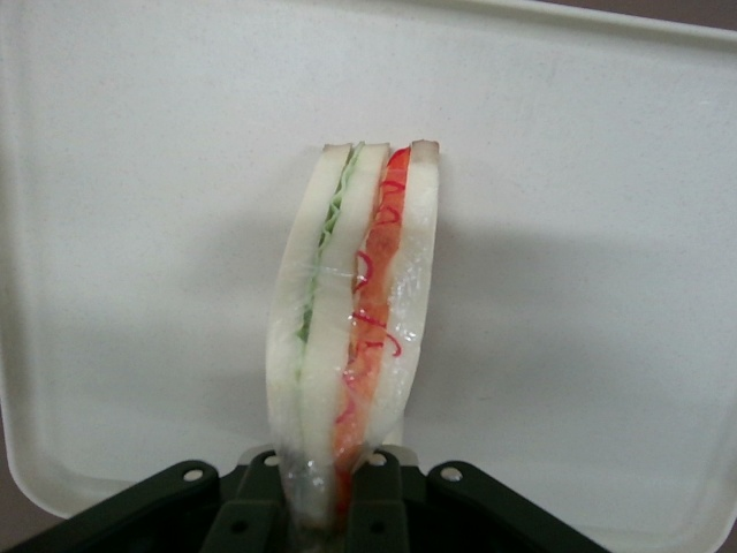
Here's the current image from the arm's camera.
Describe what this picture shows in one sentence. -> A black gripper holds a plastic-wrapped sandwich with green and orange-red fillings over a pale tray.
Is it the case that the pale tray at <598, 230> is closer to the camera than the point at <244, 441>? -> Yes.
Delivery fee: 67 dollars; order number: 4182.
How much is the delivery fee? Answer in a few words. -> 67 dollars
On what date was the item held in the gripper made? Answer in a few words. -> Can't tell from the photo.
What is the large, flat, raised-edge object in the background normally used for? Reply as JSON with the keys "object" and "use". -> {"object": "tray", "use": "holding or carrying items"}
What's the range from the camera to the point at <47, 414>? -> 0.225 m.
